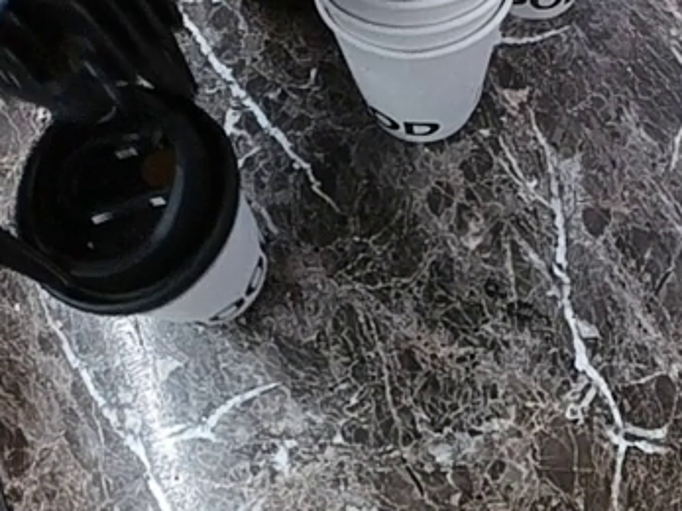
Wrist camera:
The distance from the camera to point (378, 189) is 0.361 metres.
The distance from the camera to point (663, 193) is 0.337 metres.
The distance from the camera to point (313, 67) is 0.389 metres.
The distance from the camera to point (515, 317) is 0.332 metres.
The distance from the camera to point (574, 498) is 0.302 metres.
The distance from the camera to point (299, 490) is 0.323 metres.
